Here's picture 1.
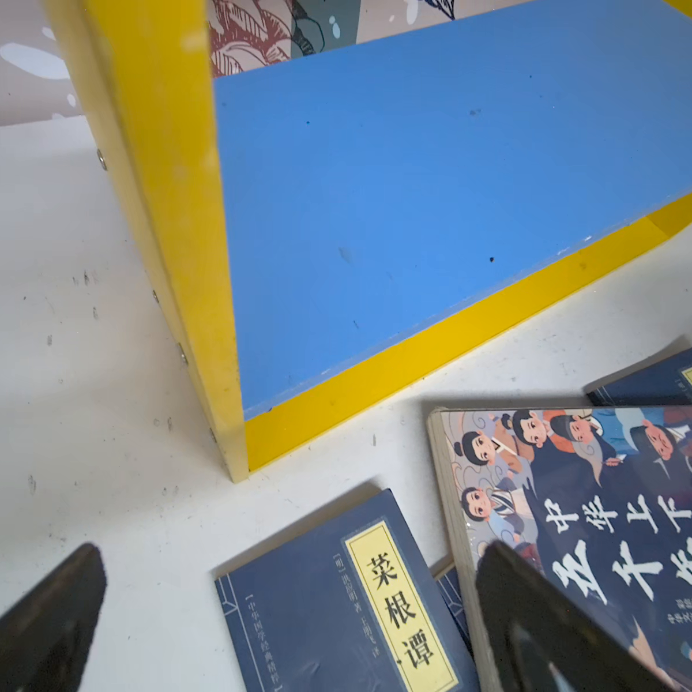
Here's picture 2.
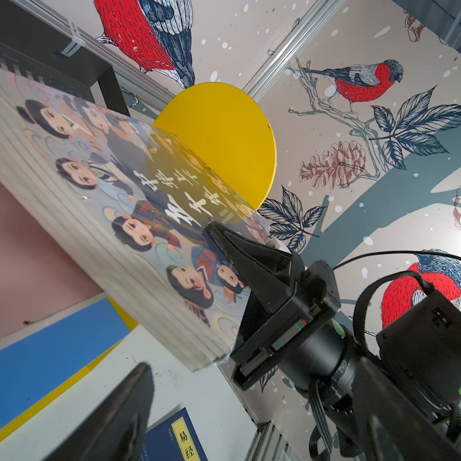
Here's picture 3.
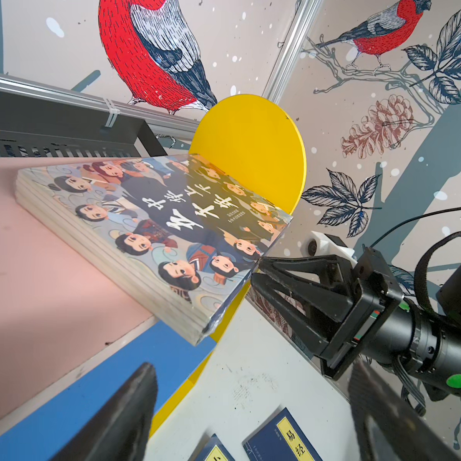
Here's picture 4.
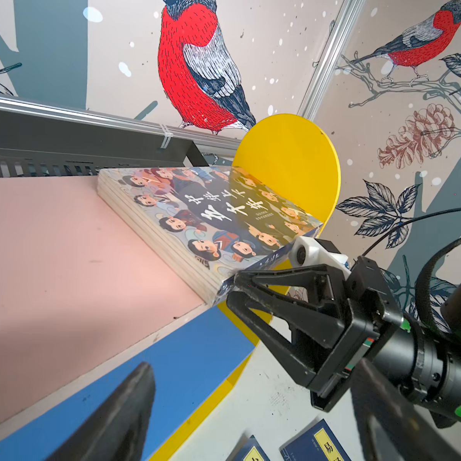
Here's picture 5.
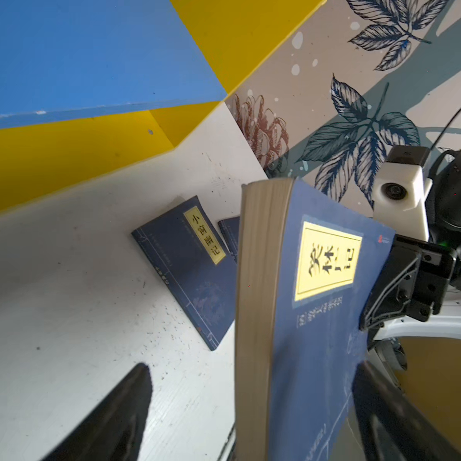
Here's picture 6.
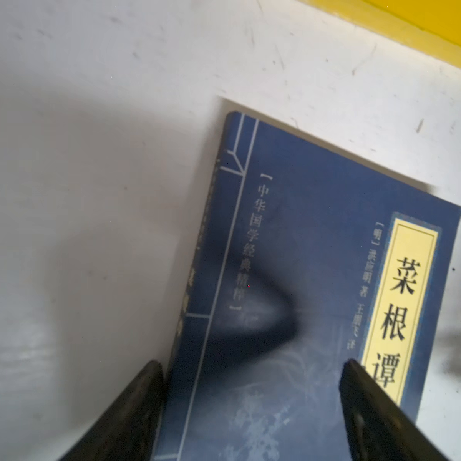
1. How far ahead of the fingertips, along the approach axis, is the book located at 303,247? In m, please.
about 0.028 metres
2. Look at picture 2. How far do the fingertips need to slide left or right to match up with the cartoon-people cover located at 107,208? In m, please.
left: 0.070 metres
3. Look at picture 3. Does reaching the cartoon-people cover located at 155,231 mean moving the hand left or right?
left
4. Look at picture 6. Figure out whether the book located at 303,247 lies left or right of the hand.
right
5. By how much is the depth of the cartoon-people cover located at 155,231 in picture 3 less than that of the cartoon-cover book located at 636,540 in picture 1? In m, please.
0.051 metres
